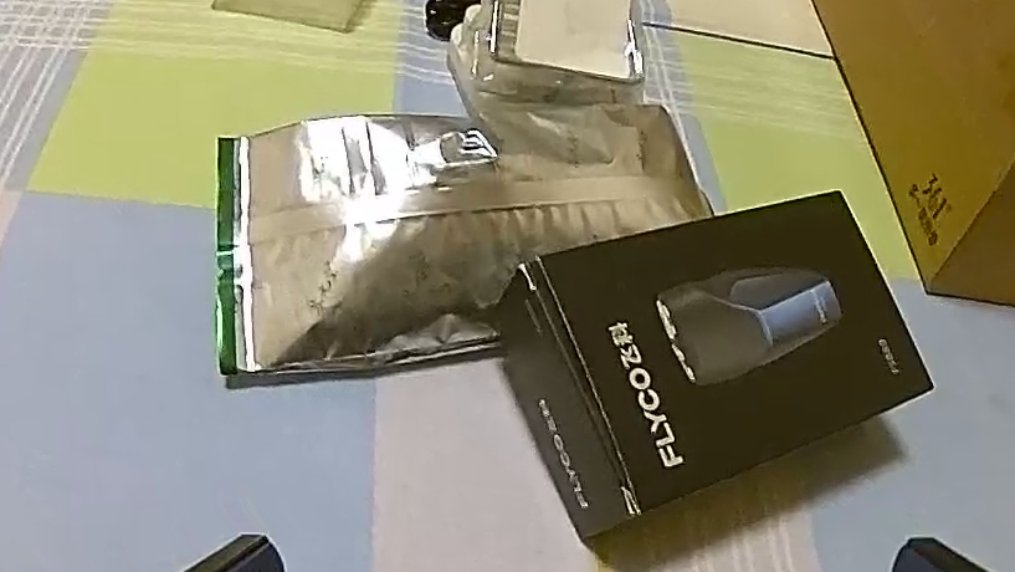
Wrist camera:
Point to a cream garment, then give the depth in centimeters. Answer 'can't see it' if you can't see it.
can't see it

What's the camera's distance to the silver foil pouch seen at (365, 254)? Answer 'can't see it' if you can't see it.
about 29.0 centimeters

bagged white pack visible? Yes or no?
yes

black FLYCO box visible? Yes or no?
yes

